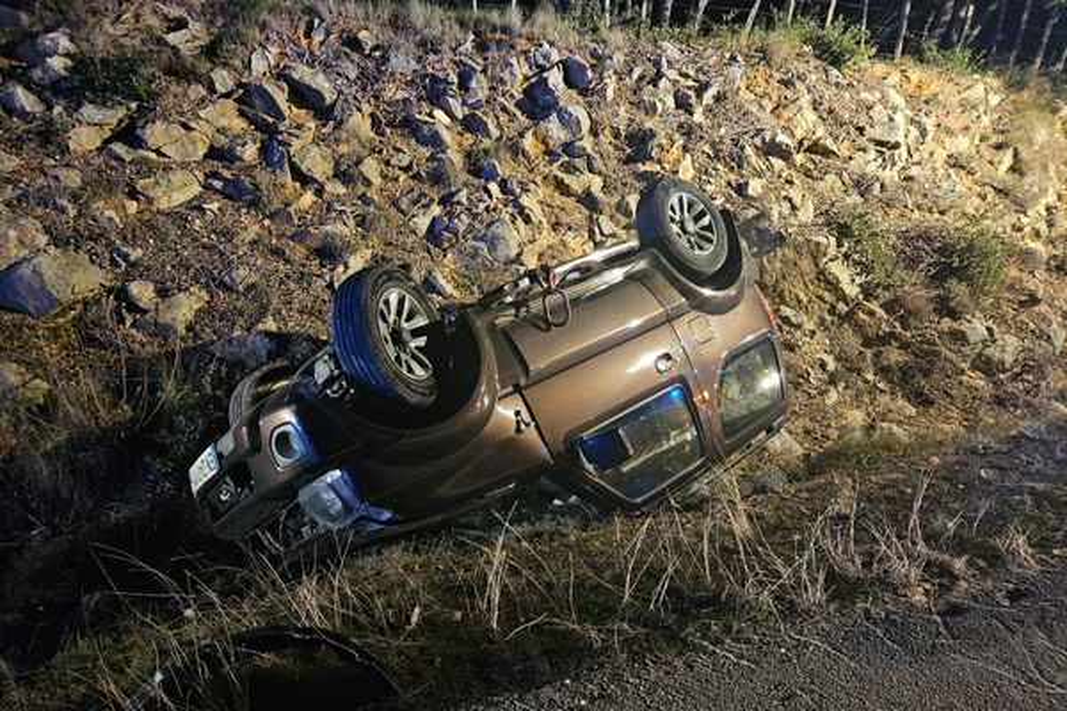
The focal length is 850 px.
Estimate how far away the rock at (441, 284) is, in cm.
740.2
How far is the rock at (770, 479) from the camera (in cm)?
623.8
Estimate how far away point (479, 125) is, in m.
8.727
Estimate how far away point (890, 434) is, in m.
7.305
